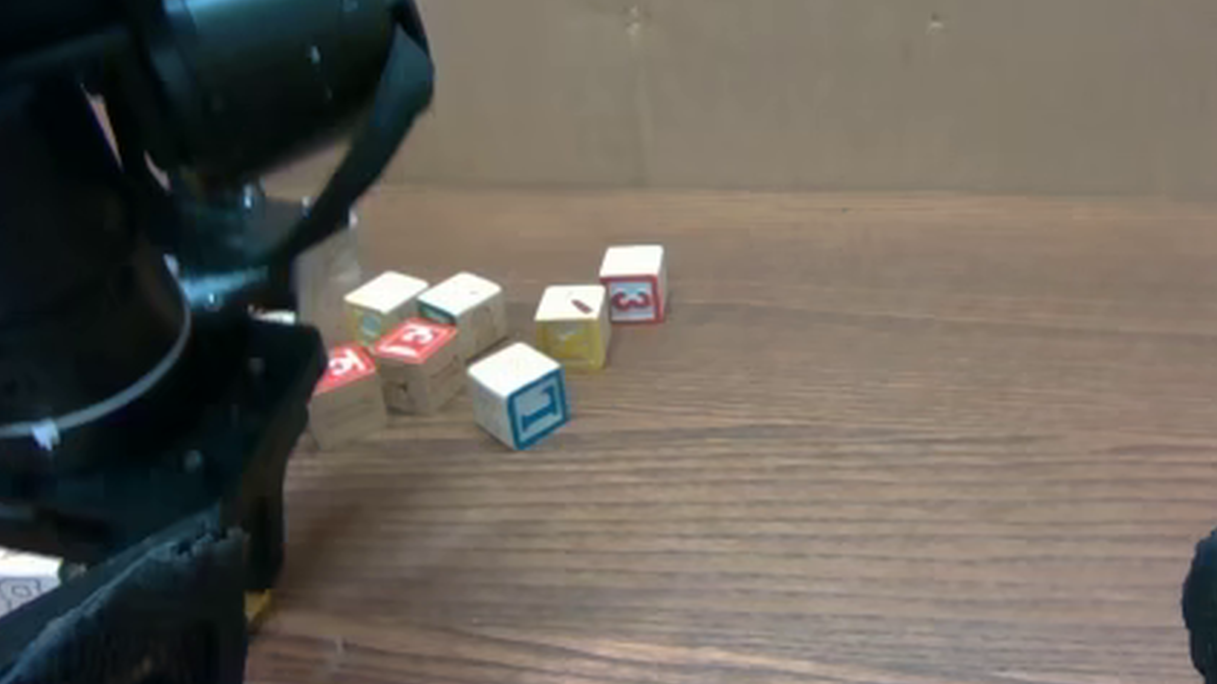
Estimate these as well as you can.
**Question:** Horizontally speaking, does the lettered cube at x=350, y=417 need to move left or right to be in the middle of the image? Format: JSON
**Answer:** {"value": "right"}

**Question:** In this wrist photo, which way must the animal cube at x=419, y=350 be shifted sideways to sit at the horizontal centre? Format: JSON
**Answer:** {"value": "right"}

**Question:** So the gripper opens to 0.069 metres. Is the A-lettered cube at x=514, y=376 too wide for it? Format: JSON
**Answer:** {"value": false}

